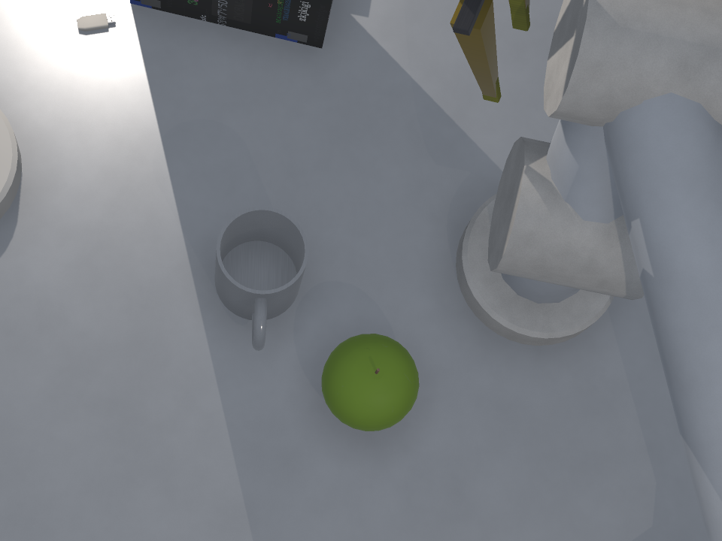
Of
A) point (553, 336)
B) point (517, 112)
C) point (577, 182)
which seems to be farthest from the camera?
point (517, 112)

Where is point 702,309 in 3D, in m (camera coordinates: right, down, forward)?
(0.229, 0.026, 0.837)

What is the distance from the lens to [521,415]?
3.557ft

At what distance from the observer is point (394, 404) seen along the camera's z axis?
3.301 feet

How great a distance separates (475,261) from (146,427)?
314 mm

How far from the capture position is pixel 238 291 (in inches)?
39.71

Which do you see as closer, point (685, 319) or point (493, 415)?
point (685, 319)

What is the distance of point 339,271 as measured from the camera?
1.101 metres

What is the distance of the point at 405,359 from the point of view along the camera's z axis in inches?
40.10

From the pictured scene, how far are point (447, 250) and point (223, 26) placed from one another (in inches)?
11.60

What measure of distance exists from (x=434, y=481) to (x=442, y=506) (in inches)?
0.88

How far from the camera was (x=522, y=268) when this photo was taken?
0.968 m

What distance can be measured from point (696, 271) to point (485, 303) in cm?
26.5

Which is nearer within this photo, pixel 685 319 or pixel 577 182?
pixel 685 319

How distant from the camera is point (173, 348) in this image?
3.486ft

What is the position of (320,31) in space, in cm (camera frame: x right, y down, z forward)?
(-3.7, -21.7, 113.3)

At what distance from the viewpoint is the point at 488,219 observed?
3.596 ft

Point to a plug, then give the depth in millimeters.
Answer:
[95,22], 1135 millimeters
